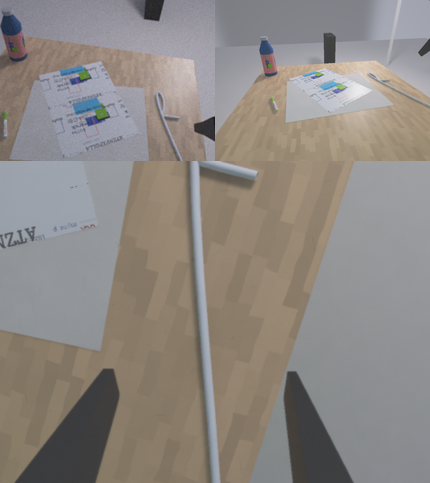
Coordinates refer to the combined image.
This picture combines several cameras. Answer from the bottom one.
Find the distance between point 18,248 and the camera. Round it. Answer: 31 cm
If I'm looking through this camera, how far away is point 420,456? Round it. Answer: 98 cm
Find the depth of point 191,293. Round it. Answer: 29 cm
Would you say point 10,226 sits under 20 cm away from the camera? Yes or no? Answer: No
What's the depth to point 330,364? Round it. Answer: 99 cm
distance from point 98,282 to point 18,248? Round it. Answer: 7 cm
Point 330,364 is how far from point 10,226? Round it. Answer: 85 cm
